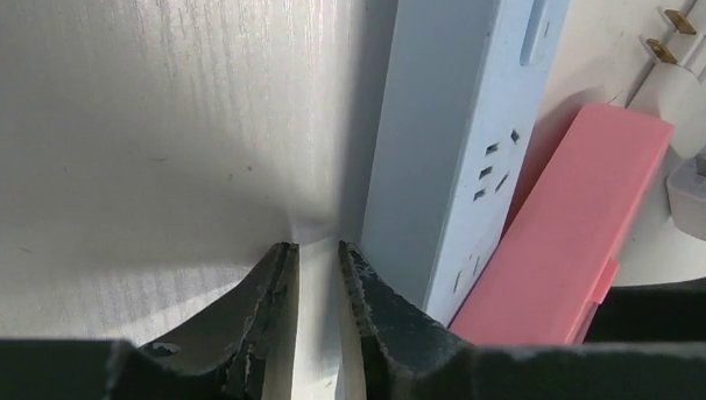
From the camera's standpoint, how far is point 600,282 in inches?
6.80

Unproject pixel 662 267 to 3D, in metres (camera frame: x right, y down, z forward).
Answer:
(0.186, 0.041, 0.328)

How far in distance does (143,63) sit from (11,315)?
6.7 cm

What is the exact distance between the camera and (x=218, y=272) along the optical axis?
0.474ft

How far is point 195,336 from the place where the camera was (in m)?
0.08

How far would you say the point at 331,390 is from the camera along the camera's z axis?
198mm

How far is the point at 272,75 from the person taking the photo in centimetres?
12.7

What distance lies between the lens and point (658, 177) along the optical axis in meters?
0.27

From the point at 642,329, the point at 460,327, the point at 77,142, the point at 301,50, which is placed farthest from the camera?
the point at 642,329

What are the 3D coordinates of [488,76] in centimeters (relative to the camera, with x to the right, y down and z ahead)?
(2.9, -2.7, 11.6)

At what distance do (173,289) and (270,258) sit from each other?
0.109ft

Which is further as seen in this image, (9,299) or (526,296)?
(526,296)

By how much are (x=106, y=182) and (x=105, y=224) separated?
11mm

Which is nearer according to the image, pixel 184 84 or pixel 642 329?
pixel 184 84

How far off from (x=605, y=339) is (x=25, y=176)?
24.7 centimetres

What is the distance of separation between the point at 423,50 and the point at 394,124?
0.02 m

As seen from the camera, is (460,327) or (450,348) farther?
(460,327)

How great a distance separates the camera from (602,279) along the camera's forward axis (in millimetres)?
174

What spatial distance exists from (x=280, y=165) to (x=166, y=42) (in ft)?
0.15

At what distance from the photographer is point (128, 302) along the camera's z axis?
0.435 feet

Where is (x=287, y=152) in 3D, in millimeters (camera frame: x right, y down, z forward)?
(-19, -13, 140)

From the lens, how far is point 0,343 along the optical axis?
0.03m

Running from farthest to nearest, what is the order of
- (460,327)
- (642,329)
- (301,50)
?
(642,329)
(460,327)
(301,50)
